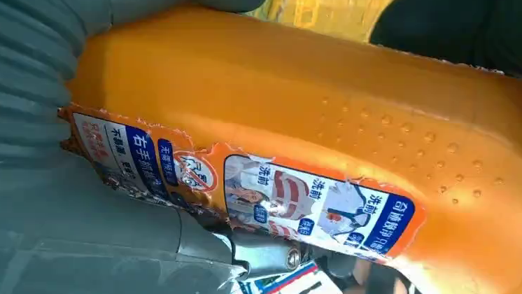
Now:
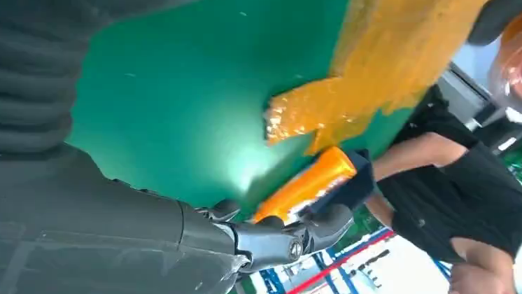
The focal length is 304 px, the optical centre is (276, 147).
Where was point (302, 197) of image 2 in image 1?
hidden
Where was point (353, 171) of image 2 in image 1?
hidden
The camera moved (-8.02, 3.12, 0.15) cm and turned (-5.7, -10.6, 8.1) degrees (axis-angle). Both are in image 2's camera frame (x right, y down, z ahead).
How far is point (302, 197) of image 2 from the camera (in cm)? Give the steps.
Match in image 1: hidden, so can't triangulate
Depth ≈ 66.5 cm
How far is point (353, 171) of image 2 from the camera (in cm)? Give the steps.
Match in image 1: hidden, so can't triangulate
Depth ≈ 64.7 cm
